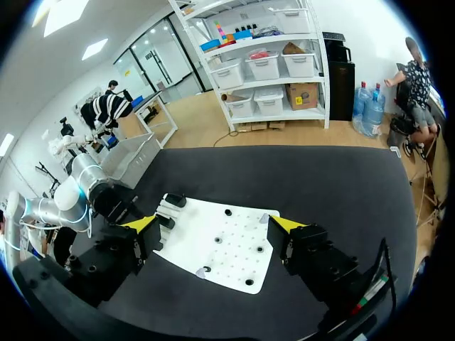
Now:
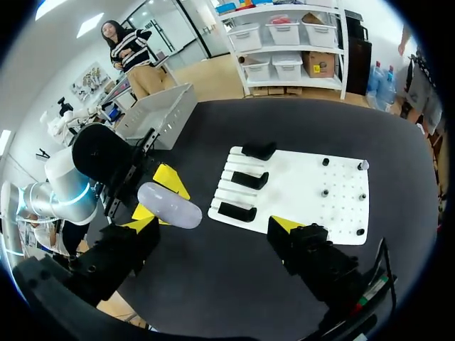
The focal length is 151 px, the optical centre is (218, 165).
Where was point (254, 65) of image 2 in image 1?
[236, 102]
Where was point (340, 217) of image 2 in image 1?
[229, 264]
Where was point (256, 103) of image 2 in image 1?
[197, 153]
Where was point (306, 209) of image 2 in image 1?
[201, 251]
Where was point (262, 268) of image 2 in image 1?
[166, 286]
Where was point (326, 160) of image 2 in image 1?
[227, 211]
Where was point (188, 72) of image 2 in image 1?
[183, 105]
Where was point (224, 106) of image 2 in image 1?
[174, 155]
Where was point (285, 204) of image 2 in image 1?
[186, 244]
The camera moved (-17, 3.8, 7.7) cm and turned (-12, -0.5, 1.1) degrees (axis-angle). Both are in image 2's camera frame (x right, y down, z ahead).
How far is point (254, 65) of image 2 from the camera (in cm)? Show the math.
Match in image 1: (236, 102)
Lens distortion: too large to triangulate
Estimated depth ~ 123.8 cm
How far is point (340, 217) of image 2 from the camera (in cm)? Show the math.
Match in image 1: (229, 264)
Lens distortion: too large to triangulate
Estimated depth ~ 17.2 cm
